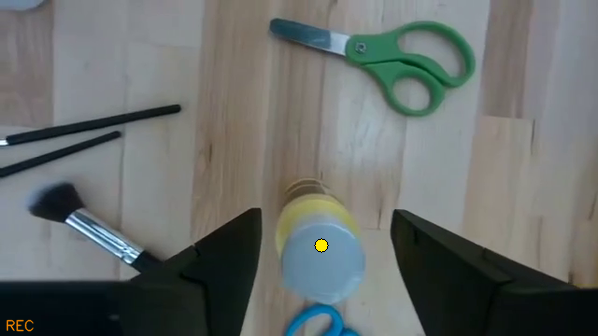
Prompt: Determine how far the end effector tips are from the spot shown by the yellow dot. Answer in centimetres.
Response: 1.9 centimetres

